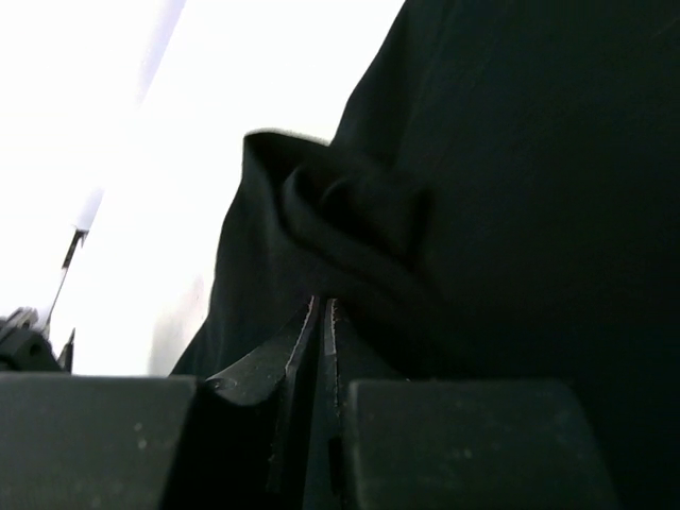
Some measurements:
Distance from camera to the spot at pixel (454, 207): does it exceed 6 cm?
yes
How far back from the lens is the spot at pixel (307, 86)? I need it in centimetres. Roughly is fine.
22 cm
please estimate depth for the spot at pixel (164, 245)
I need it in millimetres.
354 mm
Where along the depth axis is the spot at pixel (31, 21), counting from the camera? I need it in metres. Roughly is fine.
0.50 m
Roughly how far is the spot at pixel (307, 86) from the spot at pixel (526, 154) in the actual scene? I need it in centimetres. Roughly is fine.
14 cm
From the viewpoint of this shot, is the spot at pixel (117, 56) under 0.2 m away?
no
